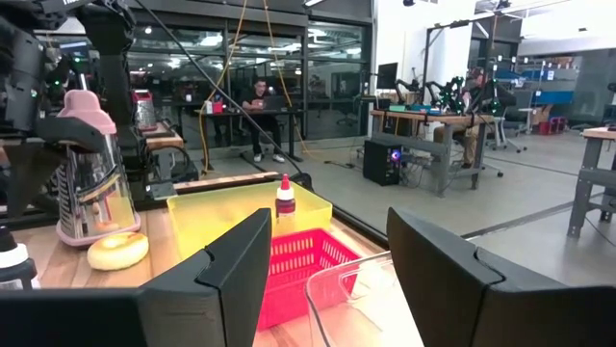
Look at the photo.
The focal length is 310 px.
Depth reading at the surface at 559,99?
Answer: 16.6 ft.
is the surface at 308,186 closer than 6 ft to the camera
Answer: Yes.
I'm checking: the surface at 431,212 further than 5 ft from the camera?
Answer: Yes.
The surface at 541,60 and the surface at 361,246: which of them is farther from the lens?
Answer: The surface at 541,60.
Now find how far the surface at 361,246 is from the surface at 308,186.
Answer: 1.0 ft.
